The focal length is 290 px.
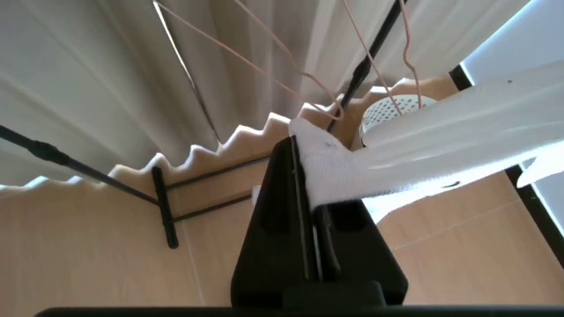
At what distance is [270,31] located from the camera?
0.905 meters

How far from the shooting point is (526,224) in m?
1.438

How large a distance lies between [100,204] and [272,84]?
3.251ft

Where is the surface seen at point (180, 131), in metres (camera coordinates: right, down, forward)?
(-0.428, -0.107, 1.245)

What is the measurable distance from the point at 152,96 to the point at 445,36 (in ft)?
3.959

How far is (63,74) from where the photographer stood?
2.367 feet

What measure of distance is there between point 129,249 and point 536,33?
78.78 inches

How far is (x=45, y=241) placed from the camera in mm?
1300

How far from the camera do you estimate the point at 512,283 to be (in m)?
1.341

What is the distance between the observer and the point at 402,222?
4.621 feet

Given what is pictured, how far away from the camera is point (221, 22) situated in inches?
30.99

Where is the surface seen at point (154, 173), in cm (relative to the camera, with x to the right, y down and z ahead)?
(-60.4, 8.4, 139.4)

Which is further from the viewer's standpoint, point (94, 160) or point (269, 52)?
point (94, 160)

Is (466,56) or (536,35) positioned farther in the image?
(466,56)

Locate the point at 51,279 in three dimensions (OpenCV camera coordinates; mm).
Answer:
(-996, 539, 1250)

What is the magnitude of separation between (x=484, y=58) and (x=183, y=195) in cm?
166.0

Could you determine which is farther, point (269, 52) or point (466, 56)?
point (466, 56)

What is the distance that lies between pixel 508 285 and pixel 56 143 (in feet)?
6.496

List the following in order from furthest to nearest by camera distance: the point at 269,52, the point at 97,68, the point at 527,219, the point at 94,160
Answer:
the point at 527,219 → the point at 94,160 → the point at 269,52 → the point at 97,68

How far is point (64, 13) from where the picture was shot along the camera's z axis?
578mm

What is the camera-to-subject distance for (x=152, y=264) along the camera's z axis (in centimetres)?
129.3

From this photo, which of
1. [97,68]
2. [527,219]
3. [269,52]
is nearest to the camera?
[97,68]

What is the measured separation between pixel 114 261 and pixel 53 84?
871mm
